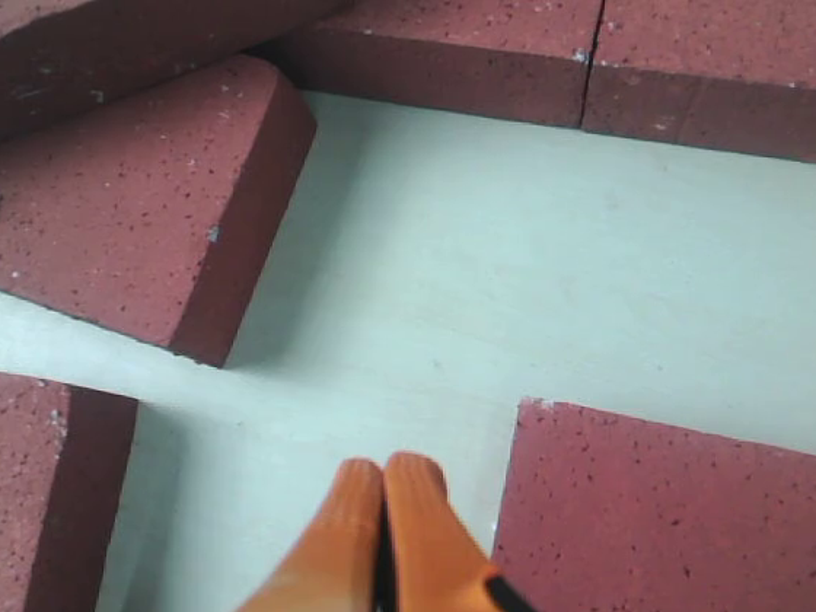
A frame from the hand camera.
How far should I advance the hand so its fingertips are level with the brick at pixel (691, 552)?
About 7.3 centimeters, forward only.
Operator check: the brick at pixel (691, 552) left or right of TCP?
Right!
